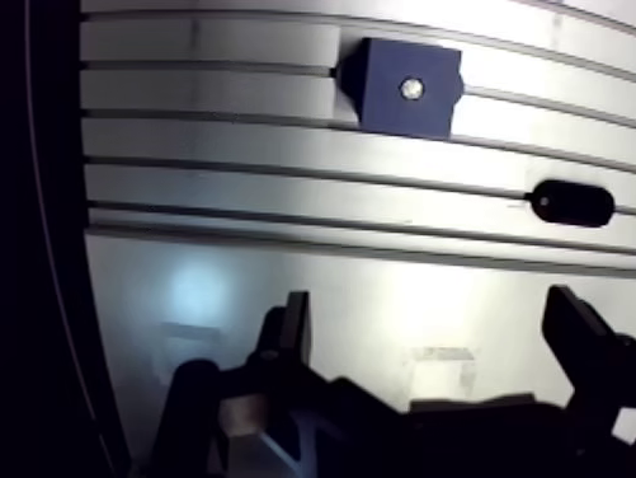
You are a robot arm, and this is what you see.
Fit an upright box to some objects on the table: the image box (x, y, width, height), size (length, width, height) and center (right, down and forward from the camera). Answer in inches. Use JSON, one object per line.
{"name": "dark blue block", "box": [340, 38, 123, 101], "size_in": [3.6, 2.9, 2.8], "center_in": [2.6, -5.2, 15.8]}
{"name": "black oval object", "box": [528, 181, 86, 47], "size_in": [3.9, 1.5, 1.1], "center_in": [10.6, -1.5, 18.0]}

